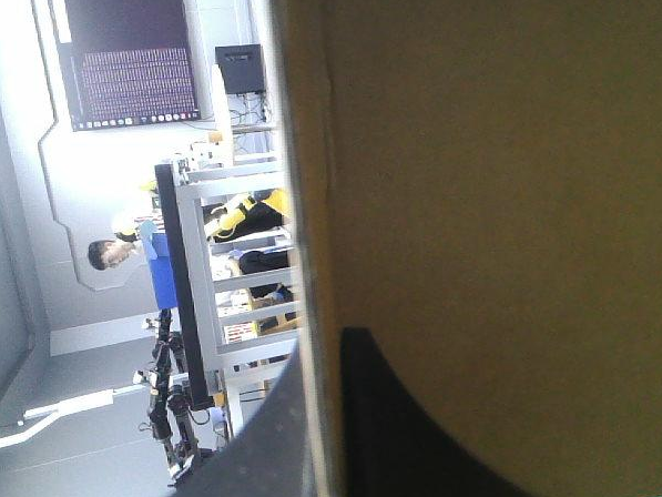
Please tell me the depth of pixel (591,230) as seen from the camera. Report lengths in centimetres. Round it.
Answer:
It's roughly 15 cm from the lens.
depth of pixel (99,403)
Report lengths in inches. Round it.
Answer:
That's 138 in.
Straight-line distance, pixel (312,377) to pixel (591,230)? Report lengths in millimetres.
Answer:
Looks like 95 mm.
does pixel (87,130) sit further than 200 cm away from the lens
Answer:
Yes
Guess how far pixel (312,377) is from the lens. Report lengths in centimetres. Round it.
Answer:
That's 9 cm.
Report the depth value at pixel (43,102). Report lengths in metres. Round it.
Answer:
I'd say 3.82 m.
